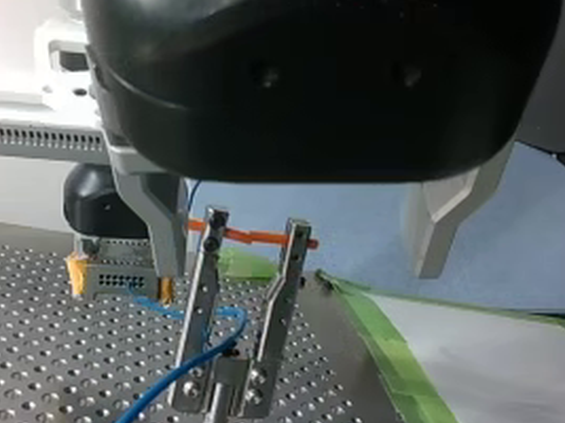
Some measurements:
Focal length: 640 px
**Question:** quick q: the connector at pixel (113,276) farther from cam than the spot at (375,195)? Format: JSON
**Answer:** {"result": false}

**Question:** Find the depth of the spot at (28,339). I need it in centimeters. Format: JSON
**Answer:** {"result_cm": 41.6}

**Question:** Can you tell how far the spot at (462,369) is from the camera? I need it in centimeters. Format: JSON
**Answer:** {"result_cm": 54.6}

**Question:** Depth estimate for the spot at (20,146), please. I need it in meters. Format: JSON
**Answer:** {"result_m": 0.269}

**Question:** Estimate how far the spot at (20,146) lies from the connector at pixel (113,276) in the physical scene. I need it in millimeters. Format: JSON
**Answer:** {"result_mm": 123}

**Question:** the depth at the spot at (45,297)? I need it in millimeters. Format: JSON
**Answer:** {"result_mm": 482}

